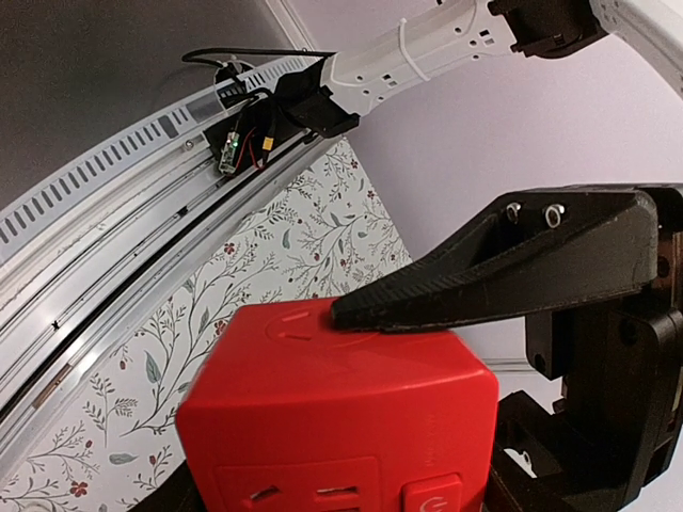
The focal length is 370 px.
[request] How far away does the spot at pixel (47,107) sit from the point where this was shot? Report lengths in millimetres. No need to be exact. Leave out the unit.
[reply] 256
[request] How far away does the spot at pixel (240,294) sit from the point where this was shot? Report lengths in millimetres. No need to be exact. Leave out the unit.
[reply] 416
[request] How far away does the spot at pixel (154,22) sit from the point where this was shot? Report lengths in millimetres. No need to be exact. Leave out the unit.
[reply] 351
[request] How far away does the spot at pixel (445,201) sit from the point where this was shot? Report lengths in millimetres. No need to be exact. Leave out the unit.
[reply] 672
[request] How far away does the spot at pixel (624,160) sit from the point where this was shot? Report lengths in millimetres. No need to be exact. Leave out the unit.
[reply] 453
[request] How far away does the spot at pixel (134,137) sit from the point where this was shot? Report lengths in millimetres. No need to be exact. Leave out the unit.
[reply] 332
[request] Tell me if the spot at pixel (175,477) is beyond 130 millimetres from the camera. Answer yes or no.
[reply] no
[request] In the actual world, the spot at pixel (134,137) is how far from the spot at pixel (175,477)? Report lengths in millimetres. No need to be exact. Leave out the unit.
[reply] 370
